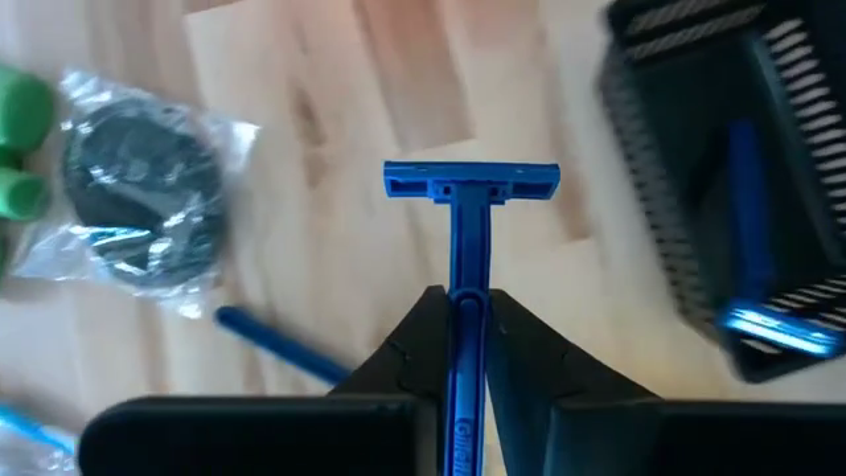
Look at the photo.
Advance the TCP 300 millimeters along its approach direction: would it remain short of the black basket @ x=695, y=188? no
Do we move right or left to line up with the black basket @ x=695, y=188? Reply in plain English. right
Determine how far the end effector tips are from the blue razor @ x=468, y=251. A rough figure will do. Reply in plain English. About 21 millimeters.
